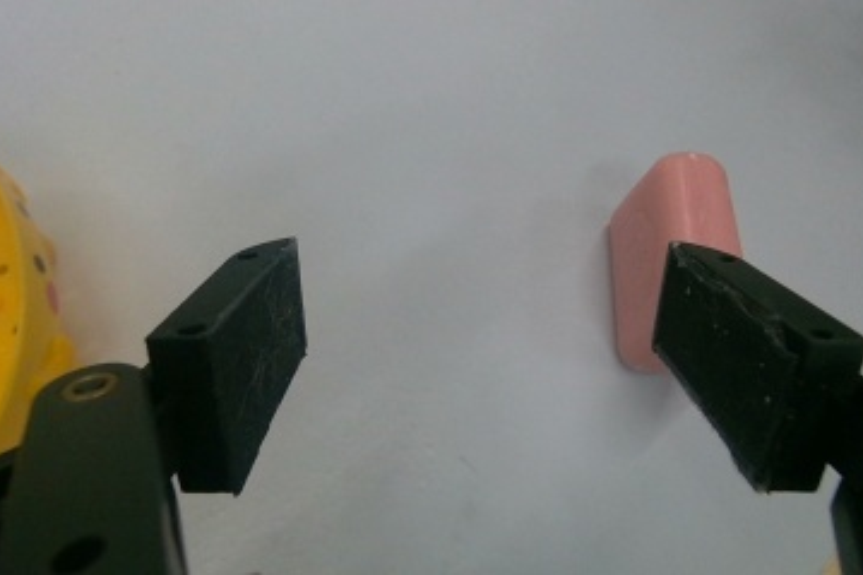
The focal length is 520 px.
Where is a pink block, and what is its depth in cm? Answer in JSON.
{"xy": [674, 208], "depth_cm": 18.9}
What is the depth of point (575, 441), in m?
0.20
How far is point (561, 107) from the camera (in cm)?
27.1
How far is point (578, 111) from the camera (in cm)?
27.1
